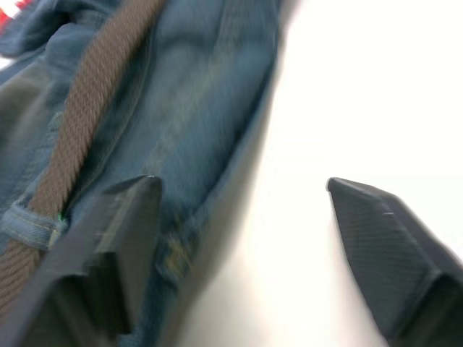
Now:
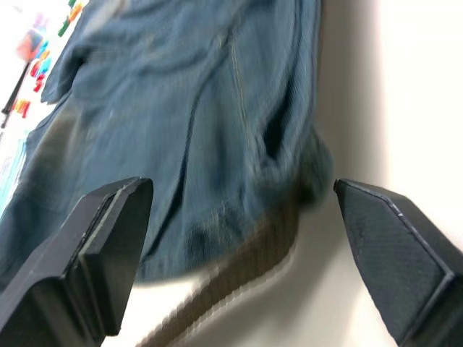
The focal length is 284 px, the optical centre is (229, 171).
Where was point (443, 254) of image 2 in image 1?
on the gripper
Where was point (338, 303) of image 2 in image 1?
out of view
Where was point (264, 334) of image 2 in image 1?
out of view
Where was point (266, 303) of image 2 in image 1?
out of view
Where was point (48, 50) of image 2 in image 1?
out of view
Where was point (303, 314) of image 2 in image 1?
out of view
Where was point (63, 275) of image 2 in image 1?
on the gripper
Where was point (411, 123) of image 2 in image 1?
out of view
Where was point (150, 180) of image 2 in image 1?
on the gripper
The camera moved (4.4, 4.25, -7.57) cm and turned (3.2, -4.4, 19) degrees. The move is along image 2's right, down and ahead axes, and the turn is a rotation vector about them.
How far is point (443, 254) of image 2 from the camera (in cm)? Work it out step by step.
Match in image 1: it moves with the camera, so can't triangulate
Depth ~ 5.8 cm
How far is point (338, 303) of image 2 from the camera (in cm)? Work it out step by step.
Match in image 1: out of view, so can't triangulate
Depth ~ 10.5 cm
